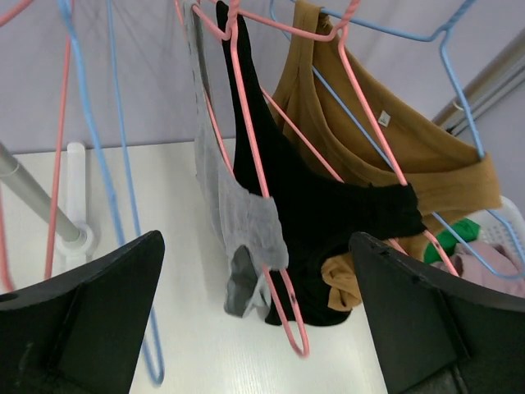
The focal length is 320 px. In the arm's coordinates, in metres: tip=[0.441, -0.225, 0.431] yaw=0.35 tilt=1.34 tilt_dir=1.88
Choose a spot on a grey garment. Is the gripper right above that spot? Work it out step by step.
Grey garment: at (244, 217)
Going straight down, the gripper lands at: (209, 325)
Gap right in the picture ≈ 0.005 m
Gap up in the picture ≈ 0.051 m
Picture right, in the arm's axes = (cos(yaw), sin(yaw)) = (cos(0.35), sin(0.35)) = (0.939, 0.343)
Picture up, in the arm's axes = (-sin(yaw), cos(yaw)) = (-0.343, 0.939)
Move = gap right × picture right + gap up × picture up = 0.005 × (0.939, 0.343) + 0.051 × (-0.343, 0.939) = (-0.013, 0.050) m
Target = tip + move = (0.441, -0.225) + (-0.013, 0.050) = (0.428, -0.175) m
Distance to move = √((-0.013)² + 0.050²) = 0.052 m
Lined up (within 0.02 m)? 0.052 ≥ 0.02, so no
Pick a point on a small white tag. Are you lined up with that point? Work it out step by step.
Small white tag: at (385, 116)
Going straight down, the gripper lands at: (209, 325)
Gap right in the picture ≈ 0.150 m
Gap up in the picture ≈ 0.181 m
Picture right, in the arm's axes = (cos(yaw), sin(yaw)) = (cos(0.35), sin(0.35)) = (0.939, 0.343)
Picture up, in the arm's axes = (-sin(yaw), cos(yaw)) = (-0.343, 0.939)
Move = gap right × picture right + gap up × picture up = 0.150 × (0.939, 0.343) + 0.181 × (-0.343, 0.939) = (0.079, 0.221) m
Target = tip + move = (0.441, -0.225) + (0.079, 0.221) = (0.520, -0.004) m
Distance to move = √(0.079² + 0.221²) = 0.235 m
Lined up (within 0.02 m)? 0.235 ≥ 0.02, so no
